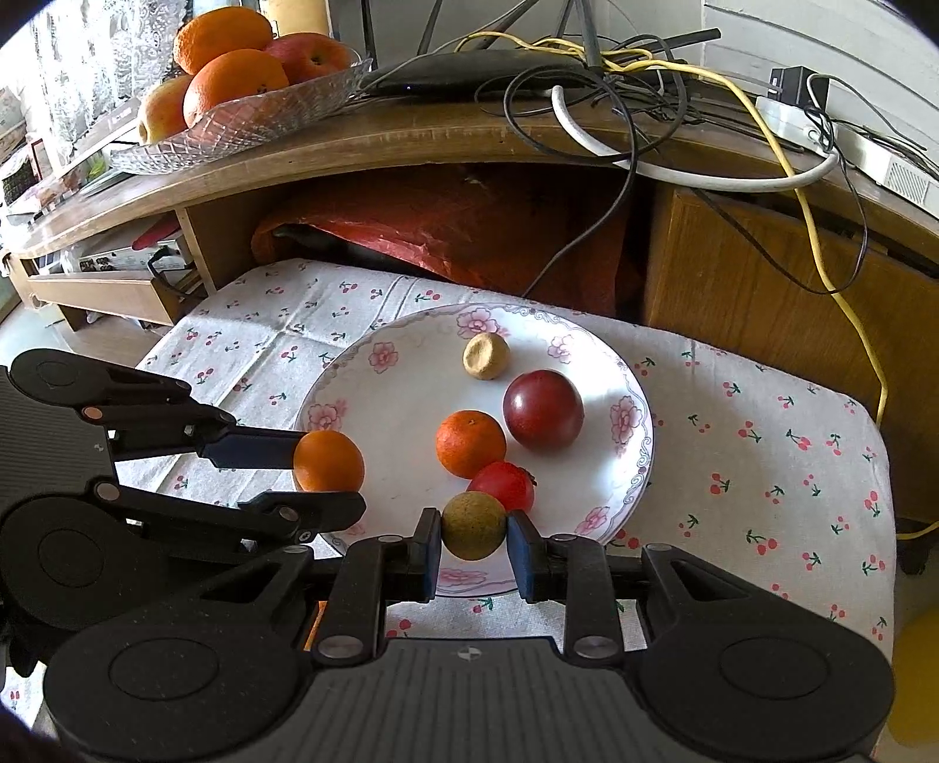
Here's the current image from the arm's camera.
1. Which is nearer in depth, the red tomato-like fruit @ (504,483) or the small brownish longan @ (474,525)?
The small brownish longan.
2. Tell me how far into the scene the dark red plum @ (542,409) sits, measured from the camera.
0.206 m.
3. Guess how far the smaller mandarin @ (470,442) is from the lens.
0.205 m.
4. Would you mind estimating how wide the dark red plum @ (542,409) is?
0.039 m.
